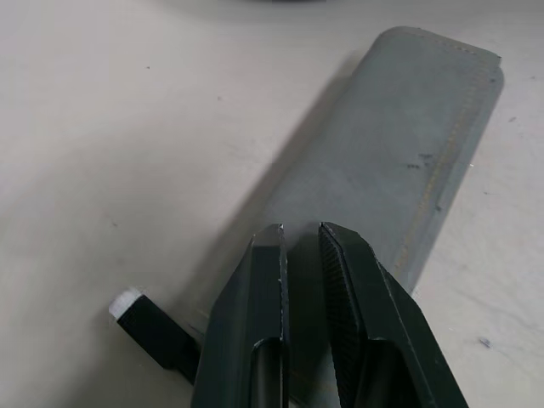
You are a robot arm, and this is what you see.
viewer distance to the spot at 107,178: 5.9 in.
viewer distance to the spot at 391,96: 5.1 in.
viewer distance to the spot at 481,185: 5.7 in.
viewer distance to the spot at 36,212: 5.6 in.
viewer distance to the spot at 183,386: 4.3 in.
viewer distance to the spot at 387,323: 2.3 in.
